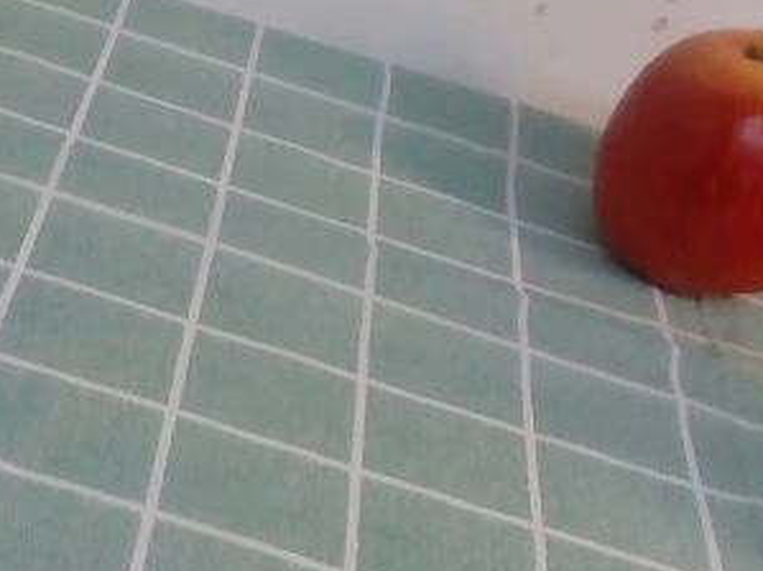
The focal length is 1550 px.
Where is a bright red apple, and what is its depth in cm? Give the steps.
Position in the image: (731, 161)
Edge pixels: (731, 31), (731, 294)
Apparent size = 294 − 31 = 263 px
True size ≈ 7.8 cm
Distance = focal length × true size / apparent size = 1550 × 7.8 / 263 = 46.0 cm
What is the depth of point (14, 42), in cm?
49.5
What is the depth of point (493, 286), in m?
0.46
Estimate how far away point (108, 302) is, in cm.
40.0
